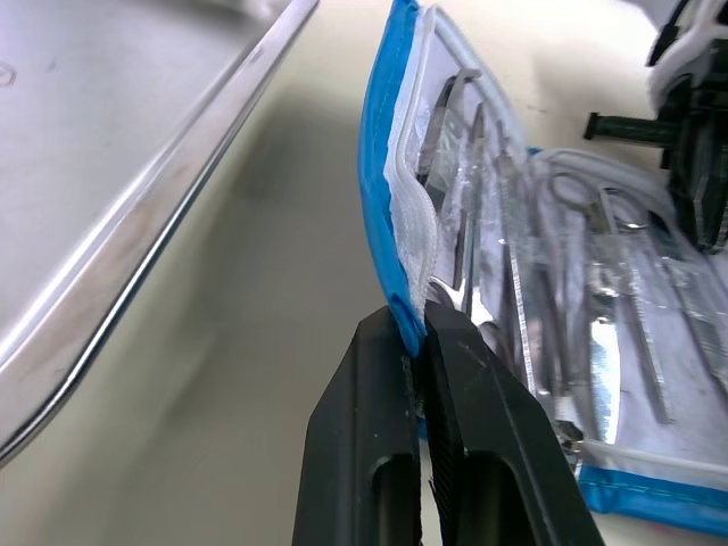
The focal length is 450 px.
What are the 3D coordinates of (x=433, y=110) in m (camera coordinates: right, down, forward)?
(0.023, -0.054, 0.149)

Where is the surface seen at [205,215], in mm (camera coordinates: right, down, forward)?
(-55, -20, 154)

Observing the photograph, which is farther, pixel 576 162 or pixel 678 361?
pixel 576 162

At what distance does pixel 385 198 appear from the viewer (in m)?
0.092

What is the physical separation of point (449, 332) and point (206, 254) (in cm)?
9.5

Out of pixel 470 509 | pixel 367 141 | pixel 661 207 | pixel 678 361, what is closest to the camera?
pixel 470 509

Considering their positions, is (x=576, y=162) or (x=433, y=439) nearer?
(x=433, y=439)

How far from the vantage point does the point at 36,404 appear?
0.070 m

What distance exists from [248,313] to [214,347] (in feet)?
0.045

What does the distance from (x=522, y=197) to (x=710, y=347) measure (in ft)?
0.259

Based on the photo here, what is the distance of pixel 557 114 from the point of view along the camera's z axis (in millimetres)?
279

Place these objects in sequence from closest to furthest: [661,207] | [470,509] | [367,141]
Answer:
[470,509]
[367,141]
[661,207]

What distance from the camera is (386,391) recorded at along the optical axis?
6.6 cm

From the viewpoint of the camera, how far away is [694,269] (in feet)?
0.555

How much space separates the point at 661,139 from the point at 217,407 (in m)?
0.223

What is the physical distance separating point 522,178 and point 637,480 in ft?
0.373

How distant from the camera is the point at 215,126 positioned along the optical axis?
0.421 ft

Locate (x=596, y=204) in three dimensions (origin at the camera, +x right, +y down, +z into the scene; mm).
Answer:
(94, -28, 181)

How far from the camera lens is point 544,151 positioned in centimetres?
20.2

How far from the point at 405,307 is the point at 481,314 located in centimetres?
5.8

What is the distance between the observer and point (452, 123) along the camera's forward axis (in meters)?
0.155

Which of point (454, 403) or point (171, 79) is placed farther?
point (171, 79)

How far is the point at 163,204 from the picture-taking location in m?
0.104
